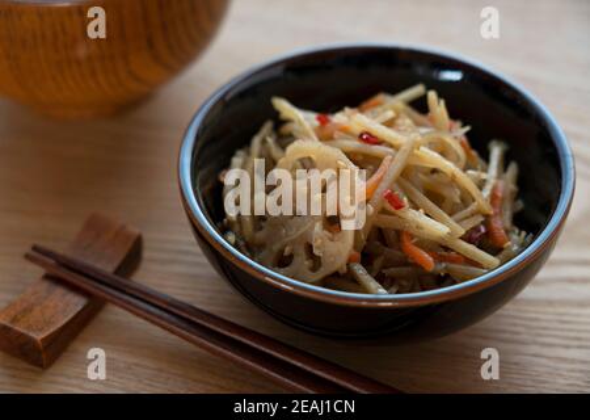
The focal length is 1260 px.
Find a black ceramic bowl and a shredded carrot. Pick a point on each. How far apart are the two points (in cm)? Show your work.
Black ceramic bowl: at (352, 88), depth: about 45.2 cm
Shredded carrot: at (497, 218), depth: about 40.3 cm
Offset in the image plane: about 6.4 cm
Depth offset = 45.2 - 40.3 = 4.9 cm
Straight-line distance = sqrt(offset in the image plane^2 + depth offset^2) = sqrt(6.4^2 + 4.9^2) = 8.1 cm
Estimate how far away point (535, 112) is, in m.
0.42
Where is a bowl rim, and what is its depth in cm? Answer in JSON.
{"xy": [374, 298], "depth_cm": 35.6}
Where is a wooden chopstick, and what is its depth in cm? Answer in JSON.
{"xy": [210, 330], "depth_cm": 39.4}
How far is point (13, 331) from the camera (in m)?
0.40
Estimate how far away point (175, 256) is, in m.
0.44
